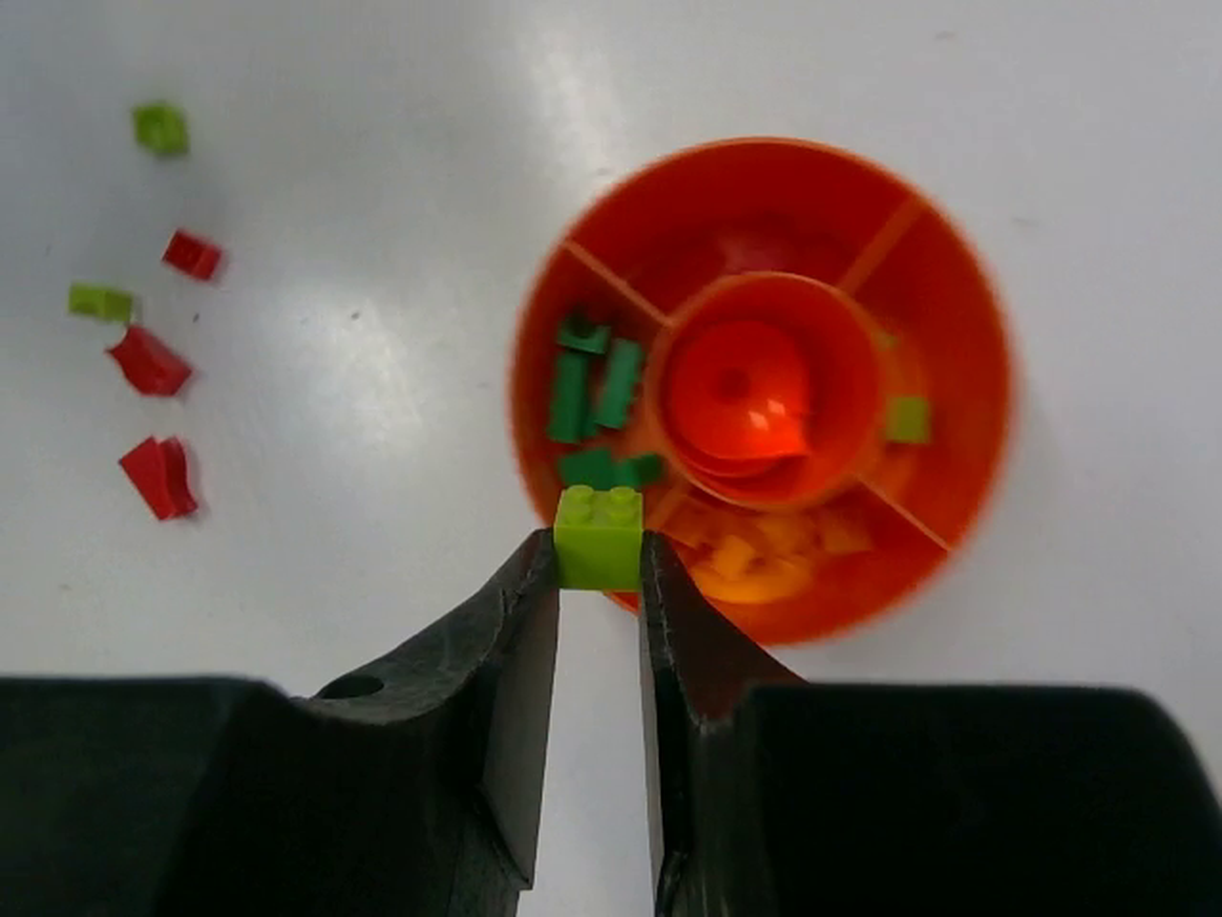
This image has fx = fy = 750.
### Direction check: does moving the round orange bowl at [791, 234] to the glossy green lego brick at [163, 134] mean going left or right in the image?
left

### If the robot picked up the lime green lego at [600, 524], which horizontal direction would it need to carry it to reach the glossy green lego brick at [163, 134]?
left

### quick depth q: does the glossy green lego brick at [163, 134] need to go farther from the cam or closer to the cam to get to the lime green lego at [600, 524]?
closer

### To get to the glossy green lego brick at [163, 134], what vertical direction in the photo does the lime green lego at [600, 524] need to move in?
up

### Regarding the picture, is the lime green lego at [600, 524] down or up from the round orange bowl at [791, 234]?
down

